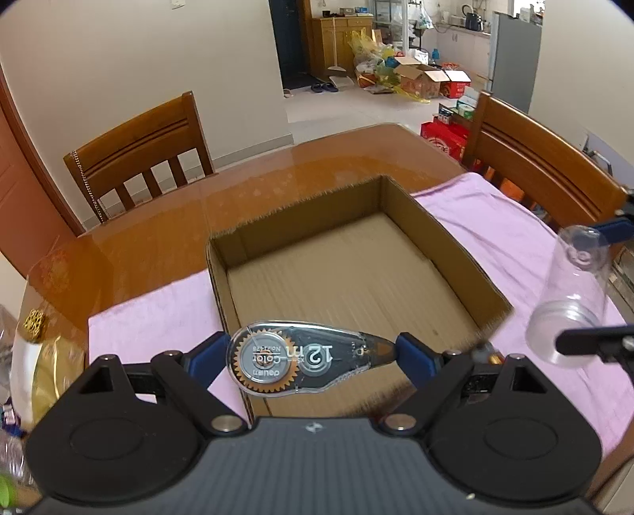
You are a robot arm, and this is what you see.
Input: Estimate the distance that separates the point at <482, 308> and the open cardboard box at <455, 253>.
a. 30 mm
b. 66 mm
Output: b. 66 mm
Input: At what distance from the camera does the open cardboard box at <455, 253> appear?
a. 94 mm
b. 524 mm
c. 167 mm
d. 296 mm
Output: d. 296 mm
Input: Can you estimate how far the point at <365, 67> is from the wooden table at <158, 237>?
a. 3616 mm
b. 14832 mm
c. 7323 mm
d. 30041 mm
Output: a. 3616 mm
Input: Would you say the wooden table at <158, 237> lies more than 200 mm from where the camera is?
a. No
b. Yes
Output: b. Yes
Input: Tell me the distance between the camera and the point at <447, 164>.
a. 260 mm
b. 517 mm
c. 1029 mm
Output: b. 517 mm
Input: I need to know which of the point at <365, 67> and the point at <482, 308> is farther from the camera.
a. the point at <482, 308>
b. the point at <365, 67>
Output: b. the point at <365, 67>
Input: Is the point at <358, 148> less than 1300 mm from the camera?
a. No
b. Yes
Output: b. Yes
